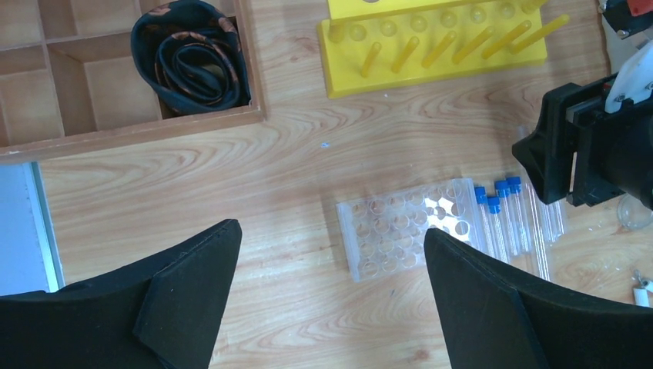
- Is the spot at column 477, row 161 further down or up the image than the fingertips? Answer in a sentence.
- In the image, the spot at column 477, row 161 appears further up.
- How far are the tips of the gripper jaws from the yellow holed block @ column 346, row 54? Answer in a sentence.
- I'd put it at 239 millimeters.
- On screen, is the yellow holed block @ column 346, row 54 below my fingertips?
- No.
